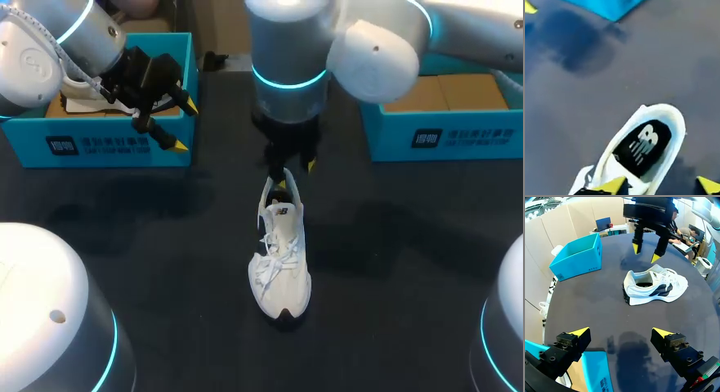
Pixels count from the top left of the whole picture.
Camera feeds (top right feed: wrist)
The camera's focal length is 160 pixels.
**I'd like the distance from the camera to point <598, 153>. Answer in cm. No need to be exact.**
26 cm

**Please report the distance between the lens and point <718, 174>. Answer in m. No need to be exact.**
0.22 m

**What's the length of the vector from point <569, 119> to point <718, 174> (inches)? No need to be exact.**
12 in

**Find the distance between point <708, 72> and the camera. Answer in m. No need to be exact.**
0.27 m

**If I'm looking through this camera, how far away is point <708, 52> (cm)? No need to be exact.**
27 cm

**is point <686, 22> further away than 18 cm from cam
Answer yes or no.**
yes

